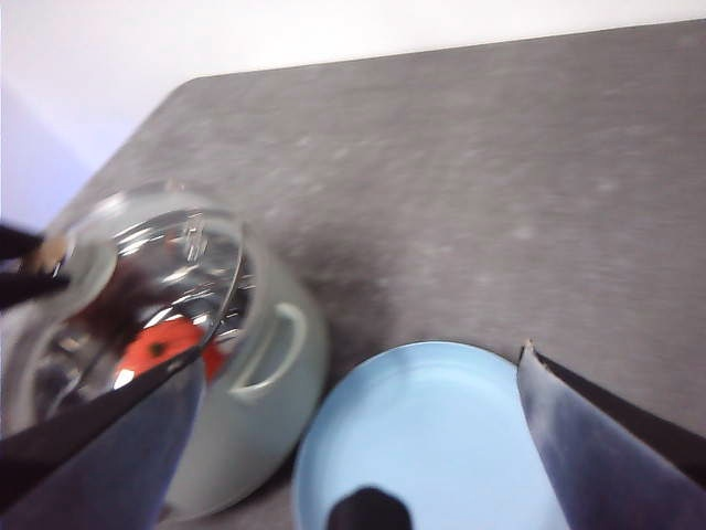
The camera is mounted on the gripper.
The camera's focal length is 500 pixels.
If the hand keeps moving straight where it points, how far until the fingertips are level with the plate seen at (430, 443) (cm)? ~18.8 cm
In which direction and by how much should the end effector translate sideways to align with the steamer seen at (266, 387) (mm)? 61 mm to the left
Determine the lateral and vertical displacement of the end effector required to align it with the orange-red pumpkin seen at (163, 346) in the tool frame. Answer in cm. 15.9 cm to the left, then 13.5 cm down
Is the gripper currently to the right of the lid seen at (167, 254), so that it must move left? yes
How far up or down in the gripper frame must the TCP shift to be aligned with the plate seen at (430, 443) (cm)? 19.2 cm down
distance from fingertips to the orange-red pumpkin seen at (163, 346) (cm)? ~31.5 cm
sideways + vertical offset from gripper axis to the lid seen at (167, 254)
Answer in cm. 17.5 cm to the left, then 8.3 cm down
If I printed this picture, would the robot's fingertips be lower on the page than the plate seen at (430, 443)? no
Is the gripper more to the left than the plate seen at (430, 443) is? yes
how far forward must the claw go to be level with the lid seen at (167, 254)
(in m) ~0.308 m
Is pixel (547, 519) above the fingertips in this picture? no
